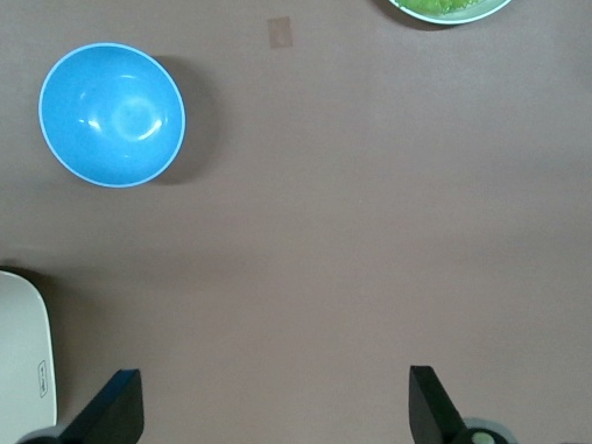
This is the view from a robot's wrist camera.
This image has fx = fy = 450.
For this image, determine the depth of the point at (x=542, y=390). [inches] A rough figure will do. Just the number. 23
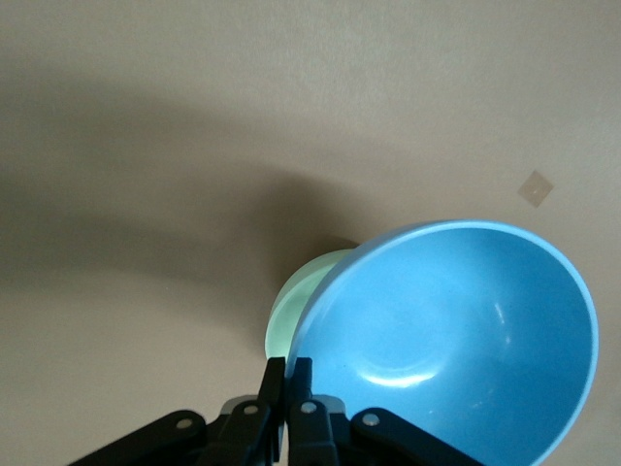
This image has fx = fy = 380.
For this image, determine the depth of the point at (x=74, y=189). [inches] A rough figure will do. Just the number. 10
